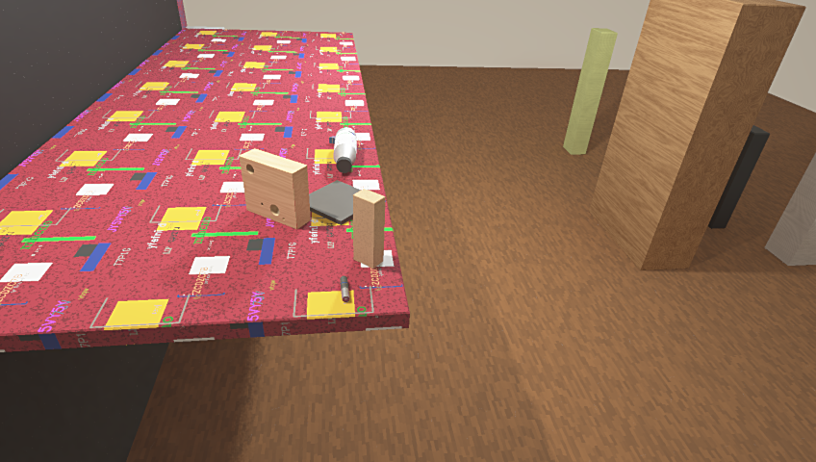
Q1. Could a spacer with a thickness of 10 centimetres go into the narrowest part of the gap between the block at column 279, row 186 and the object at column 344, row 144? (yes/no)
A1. yes

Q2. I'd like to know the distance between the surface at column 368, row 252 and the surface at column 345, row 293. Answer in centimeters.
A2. 8 centimetres

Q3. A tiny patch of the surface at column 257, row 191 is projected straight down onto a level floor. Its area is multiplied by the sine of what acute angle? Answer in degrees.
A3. 0 deg

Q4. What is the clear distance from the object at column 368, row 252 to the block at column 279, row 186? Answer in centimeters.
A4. 12 centimetres

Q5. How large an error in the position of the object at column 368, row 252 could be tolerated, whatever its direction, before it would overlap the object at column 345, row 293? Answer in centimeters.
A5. 4 centimetres

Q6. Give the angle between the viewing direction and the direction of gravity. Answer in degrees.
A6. 57 deg

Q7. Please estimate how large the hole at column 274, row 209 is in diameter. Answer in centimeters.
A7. 2 centimetres

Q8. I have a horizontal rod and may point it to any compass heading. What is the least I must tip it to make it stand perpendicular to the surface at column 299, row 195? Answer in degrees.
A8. 0 deg

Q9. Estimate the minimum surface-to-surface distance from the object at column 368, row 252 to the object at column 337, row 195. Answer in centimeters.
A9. 9 centimetres

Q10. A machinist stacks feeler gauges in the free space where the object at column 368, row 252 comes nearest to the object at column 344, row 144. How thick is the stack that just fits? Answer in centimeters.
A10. 26 centimetres

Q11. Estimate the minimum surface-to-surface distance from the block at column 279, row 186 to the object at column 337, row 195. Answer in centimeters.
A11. 2 centimetres

